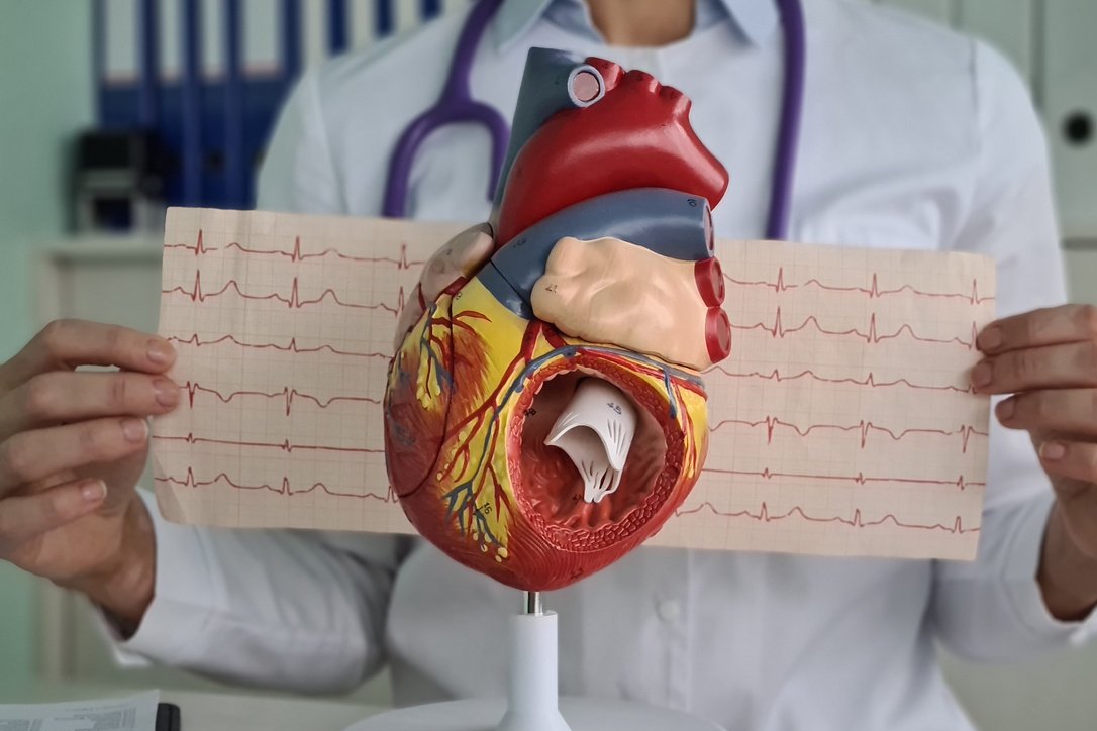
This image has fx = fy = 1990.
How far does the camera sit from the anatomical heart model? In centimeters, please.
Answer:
63.2
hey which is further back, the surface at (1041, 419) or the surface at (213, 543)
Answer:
surface at (213, 543)
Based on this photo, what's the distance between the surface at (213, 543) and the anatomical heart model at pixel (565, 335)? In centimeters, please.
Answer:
29.2
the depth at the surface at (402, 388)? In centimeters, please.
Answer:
64.1
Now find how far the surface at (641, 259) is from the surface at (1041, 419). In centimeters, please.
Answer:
18.5
